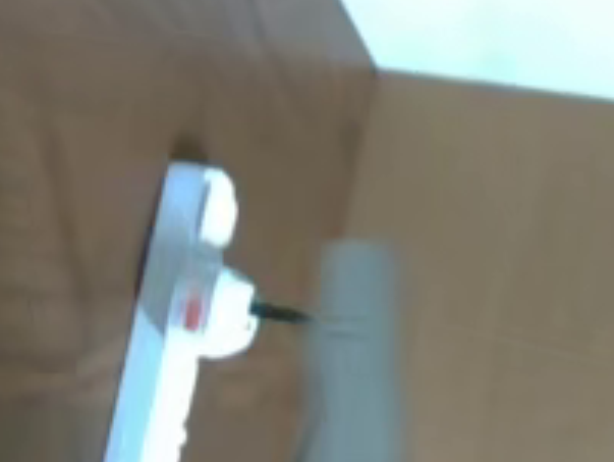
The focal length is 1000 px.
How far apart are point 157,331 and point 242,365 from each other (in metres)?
0.21

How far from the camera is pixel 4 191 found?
44.5 cm

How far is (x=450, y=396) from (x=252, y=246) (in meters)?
0.29

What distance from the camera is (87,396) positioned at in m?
0.55

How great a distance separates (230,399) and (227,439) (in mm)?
33

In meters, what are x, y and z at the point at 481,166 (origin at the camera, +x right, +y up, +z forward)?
(0.176, 0.063, 0.983)

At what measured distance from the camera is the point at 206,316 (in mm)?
558

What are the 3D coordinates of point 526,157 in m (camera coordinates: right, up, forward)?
(0.220, 0.072, 0.971)

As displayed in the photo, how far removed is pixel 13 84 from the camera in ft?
1.44

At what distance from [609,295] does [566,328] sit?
52 mm

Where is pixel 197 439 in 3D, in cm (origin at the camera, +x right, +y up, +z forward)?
(-7.6, -14.8, 71.0)

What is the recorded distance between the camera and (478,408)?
933mm

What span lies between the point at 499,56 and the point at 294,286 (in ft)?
0.94

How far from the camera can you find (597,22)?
0.80 meters

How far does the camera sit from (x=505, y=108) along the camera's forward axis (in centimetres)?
98.9

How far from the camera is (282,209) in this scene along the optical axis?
2.710 feet

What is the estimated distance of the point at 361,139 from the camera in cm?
102.7
